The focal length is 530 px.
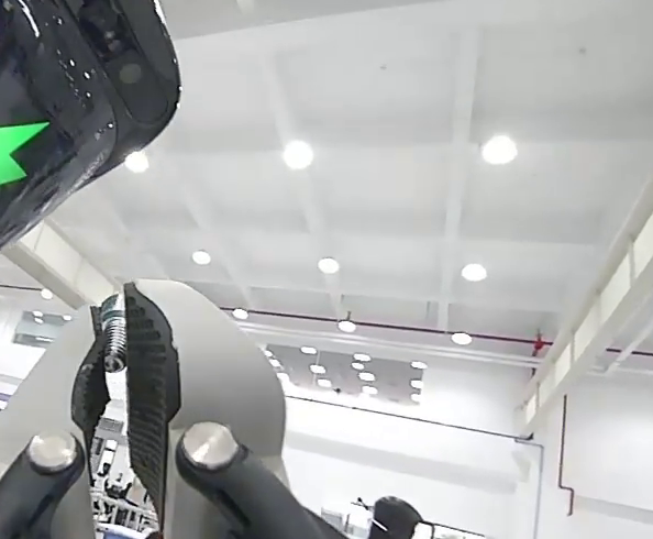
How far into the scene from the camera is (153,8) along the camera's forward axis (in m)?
0.255

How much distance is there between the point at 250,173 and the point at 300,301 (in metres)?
2.713

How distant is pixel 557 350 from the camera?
280.43 inches

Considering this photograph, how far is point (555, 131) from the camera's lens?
16.006ft

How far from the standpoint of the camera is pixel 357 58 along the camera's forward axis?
444.2 centimetres

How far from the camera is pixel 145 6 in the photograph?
9.89 inches

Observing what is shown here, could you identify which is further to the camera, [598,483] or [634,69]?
[598,483]

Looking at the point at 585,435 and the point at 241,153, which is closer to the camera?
the point at 241,153

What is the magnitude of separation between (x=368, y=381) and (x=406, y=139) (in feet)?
13.600

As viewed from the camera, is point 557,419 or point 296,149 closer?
point 296,149

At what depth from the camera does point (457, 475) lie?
24.489ft

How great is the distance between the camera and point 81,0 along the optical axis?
0.760 feet

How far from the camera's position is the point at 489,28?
4.212m

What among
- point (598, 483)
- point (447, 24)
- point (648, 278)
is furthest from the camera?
point (598, 483)

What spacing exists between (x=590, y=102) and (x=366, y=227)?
2269 millimetres

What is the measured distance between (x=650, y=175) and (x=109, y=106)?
5350mm

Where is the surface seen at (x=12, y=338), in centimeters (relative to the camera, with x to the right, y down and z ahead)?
(-416.1, 88.9, 624.6)

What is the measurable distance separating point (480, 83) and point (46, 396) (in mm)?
4851

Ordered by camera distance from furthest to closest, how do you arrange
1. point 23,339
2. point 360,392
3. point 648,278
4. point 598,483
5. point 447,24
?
point 360,392, point 598,483, point 23,339, point 648,278, point 447,24

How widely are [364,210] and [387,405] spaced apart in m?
3.354

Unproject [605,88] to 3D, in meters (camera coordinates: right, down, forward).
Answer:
(1.932, -1.283, 4.524)

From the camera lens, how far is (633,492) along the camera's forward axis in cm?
699.0

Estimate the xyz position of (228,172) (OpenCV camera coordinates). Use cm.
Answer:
(-105.2, -101.7, 557.1)
